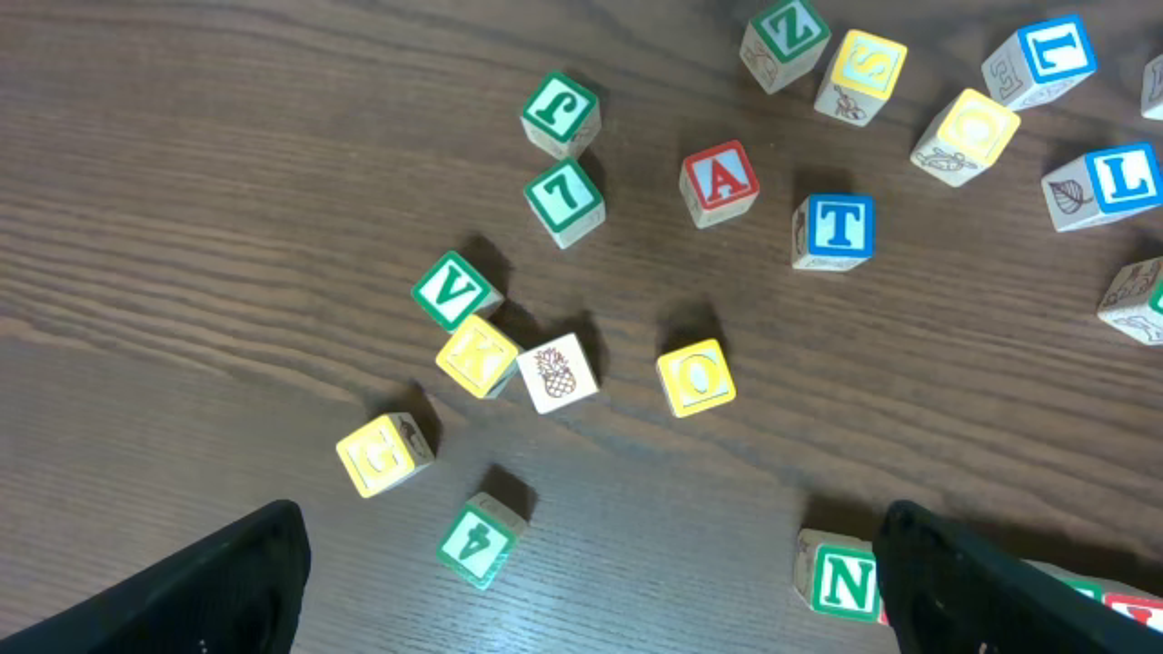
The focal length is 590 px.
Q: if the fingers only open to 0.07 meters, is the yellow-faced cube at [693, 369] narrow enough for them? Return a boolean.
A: True
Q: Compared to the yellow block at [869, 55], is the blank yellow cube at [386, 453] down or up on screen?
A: Down
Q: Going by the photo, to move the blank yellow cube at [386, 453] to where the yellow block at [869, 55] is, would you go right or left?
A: Right
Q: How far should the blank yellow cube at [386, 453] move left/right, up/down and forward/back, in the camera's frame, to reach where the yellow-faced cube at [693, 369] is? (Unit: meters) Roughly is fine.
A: Right 0.14 meters, up 0.04 meters, back 0.01 meters
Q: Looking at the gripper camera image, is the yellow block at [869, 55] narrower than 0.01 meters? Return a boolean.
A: False
